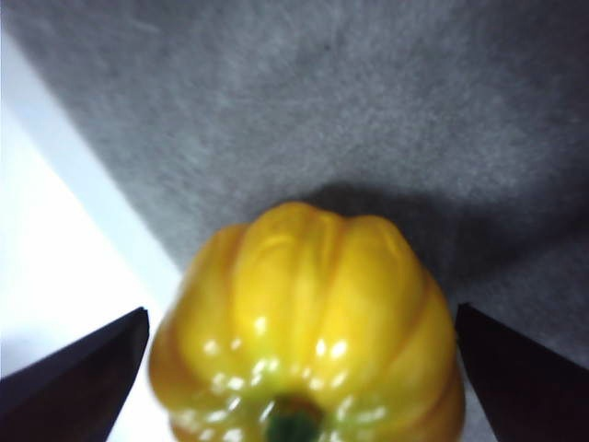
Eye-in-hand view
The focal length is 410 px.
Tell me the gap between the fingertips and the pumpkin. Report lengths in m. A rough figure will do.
about 0.04 metres
